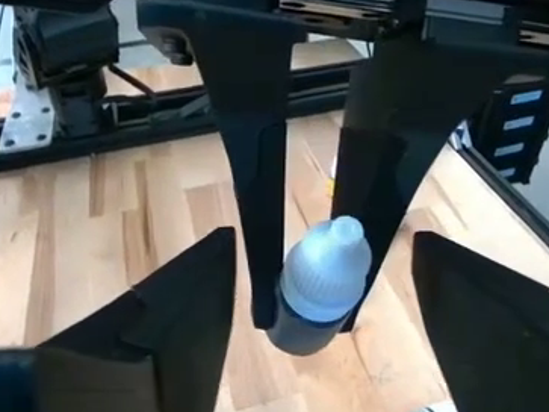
**Say the depth of the bottle at (x=322, y=282). [m]**
About 0.096m.

**Hey, how wide's the bottle at (x=322, y=282)? [m]**
About 0.017m.

